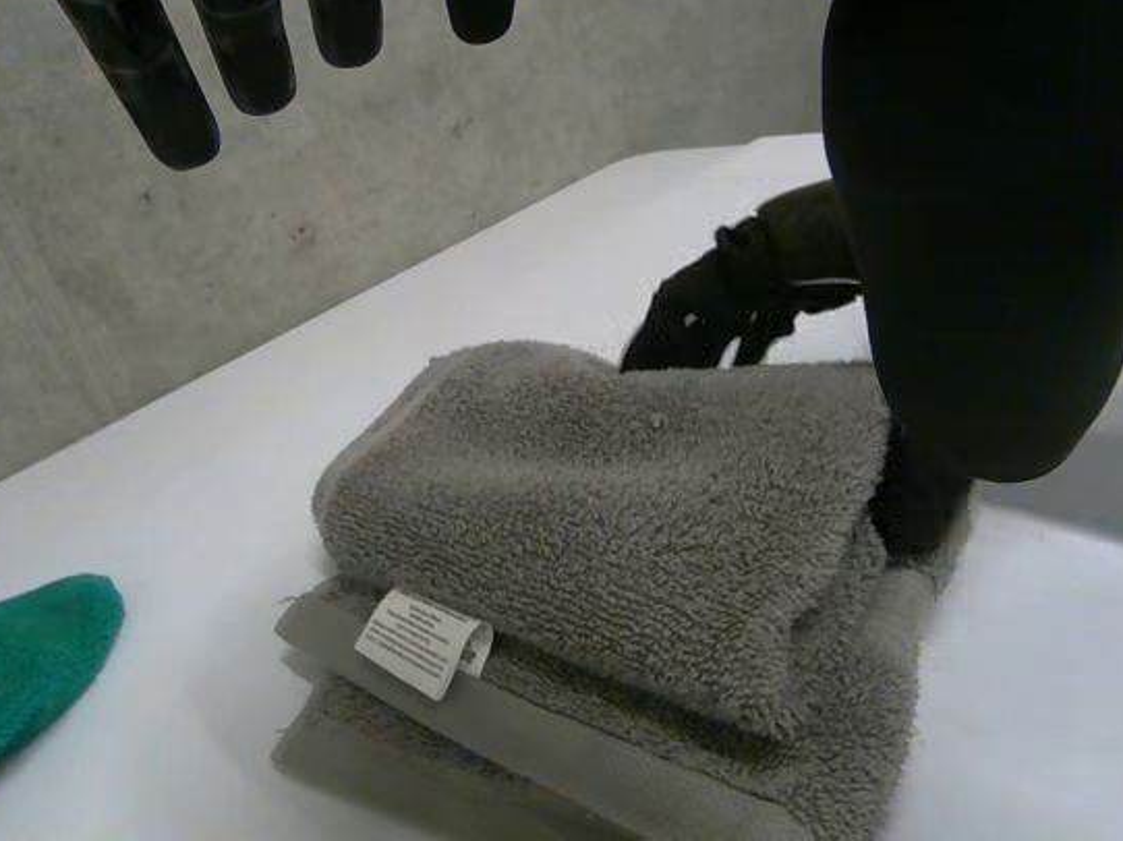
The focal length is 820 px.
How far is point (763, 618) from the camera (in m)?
0.191
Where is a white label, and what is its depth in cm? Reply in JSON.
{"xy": [417, 639], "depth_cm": 23.3}
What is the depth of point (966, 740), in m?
0.211
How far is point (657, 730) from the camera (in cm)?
20.2
